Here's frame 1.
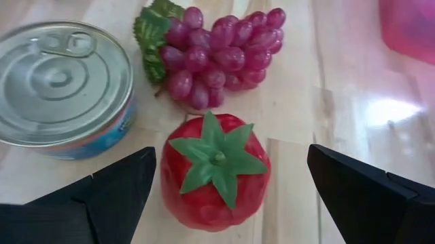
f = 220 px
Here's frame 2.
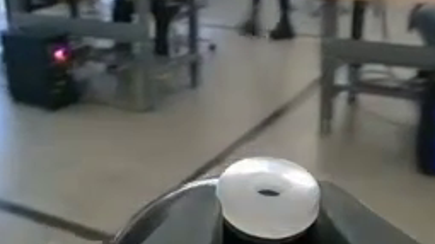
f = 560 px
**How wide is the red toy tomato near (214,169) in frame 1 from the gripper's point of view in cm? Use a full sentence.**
To fit around the red toy tomato near (214,169) in frame 1, the fingers should spread 5.8 centimetres.

